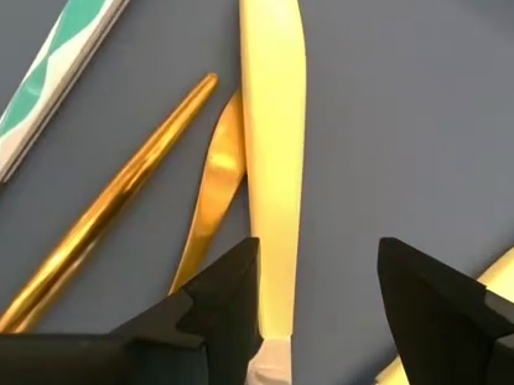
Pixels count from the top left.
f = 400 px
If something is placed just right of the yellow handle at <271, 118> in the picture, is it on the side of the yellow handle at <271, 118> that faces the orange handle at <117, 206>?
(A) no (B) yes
A
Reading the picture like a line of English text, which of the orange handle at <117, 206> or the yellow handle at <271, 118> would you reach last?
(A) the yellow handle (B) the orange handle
A
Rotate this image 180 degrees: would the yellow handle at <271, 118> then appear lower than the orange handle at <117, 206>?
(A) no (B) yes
B
